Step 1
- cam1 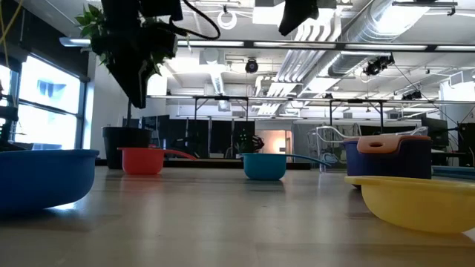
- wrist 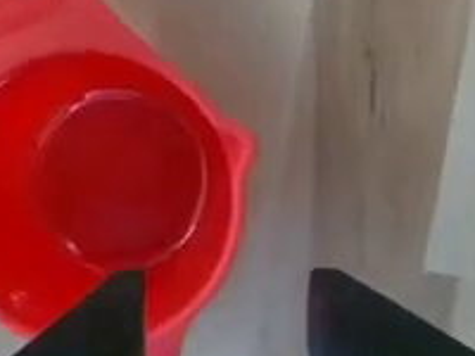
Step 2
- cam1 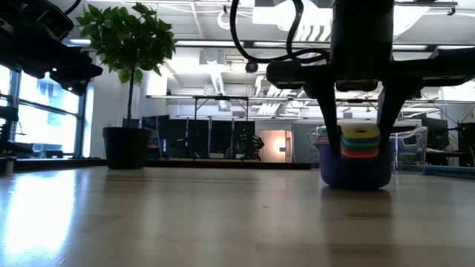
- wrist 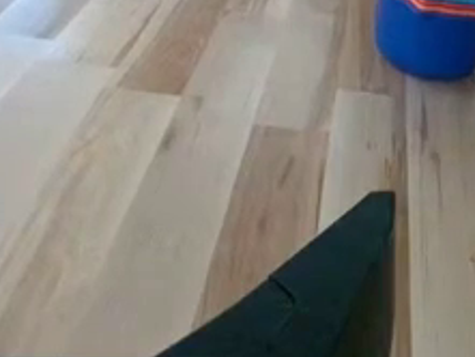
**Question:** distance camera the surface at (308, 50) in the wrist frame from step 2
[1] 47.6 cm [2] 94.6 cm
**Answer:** 1

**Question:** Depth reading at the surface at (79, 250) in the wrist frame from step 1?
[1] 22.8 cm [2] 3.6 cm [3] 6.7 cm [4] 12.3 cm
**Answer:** 1

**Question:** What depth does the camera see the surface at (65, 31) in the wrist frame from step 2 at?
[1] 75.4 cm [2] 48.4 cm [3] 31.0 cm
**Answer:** 2

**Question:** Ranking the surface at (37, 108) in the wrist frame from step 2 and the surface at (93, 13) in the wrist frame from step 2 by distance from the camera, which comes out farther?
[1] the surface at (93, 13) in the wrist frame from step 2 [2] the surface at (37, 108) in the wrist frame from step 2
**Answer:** 1

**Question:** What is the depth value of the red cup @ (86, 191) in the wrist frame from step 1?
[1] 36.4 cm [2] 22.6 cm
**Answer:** 2

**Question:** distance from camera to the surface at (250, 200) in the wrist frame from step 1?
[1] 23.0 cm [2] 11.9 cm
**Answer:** 1

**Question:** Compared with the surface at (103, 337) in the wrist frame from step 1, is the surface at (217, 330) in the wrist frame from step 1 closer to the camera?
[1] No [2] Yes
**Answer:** 1

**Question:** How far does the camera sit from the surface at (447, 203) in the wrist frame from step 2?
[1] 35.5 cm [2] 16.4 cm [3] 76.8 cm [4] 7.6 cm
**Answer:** 1

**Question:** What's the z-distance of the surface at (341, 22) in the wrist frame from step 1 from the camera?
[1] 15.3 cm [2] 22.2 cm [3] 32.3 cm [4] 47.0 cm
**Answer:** 2

